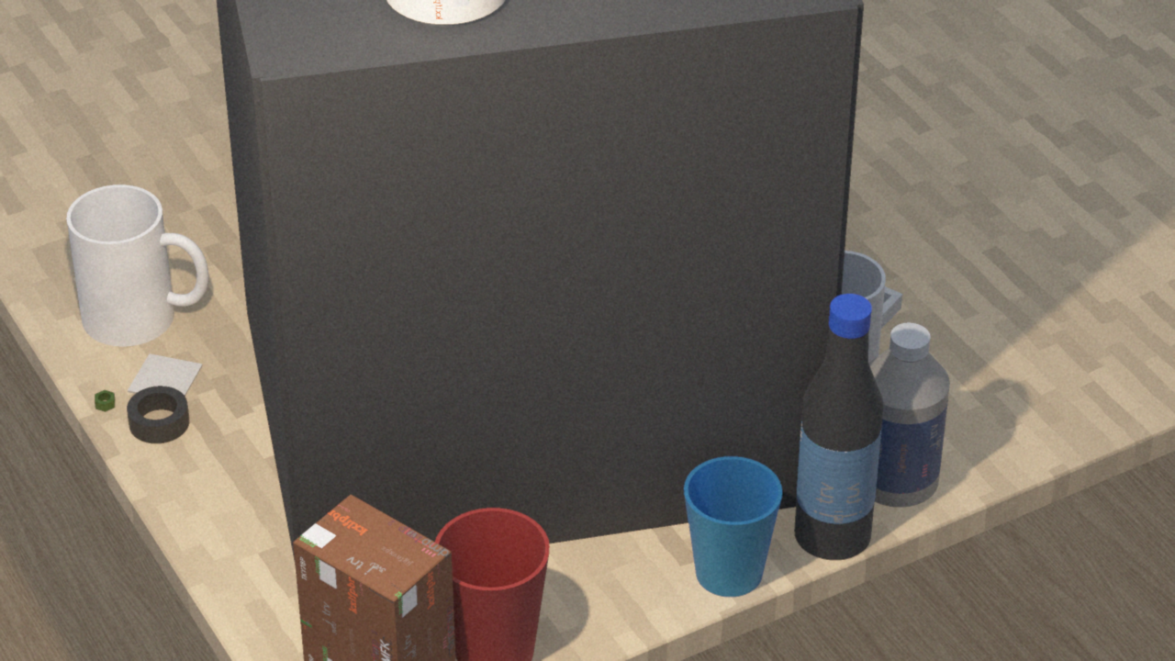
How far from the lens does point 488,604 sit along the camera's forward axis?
207.0 centimetres

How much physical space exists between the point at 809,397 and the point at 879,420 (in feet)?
0.18

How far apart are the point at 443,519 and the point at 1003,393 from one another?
0.49 m

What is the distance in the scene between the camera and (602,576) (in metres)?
2.22

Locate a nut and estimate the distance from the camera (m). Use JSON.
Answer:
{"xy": [104, 404], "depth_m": 2.354}

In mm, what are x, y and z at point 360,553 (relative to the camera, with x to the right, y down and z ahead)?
(-159, 156, 2028)

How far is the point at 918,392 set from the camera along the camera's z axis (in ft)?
7.25

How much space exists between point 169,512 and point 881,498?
0.56 m

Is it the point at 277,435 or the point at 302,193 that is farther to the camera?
the point at 277,435

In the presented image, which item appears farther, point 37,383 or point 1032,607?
point 37,383

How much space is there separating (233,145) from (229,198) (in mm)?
292

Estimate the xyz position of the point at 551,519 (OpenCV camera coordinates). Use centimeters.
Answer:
(-2.8, 14.5, 222.9)

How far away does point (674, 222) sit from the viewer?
6.764 ft

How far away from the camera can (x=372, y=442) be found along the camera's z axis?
213.8 centimetres

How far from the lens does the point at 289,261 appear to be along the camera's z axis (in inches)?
79.18

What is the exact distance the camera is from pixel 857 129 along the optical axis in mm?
2649

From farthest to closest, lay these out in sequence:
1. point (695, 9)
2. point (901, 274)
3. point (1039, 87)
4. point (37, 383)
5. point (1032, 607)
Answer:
point (37, 383) > point (1032, 607) > point (1039, 87) > point (901, 274) > point (695, 9)

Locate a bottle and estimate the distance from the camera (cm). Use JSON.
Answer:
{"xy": [910, 418], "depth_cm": 221.5}

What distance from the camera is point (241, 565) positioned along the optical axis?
222.8 centimetres
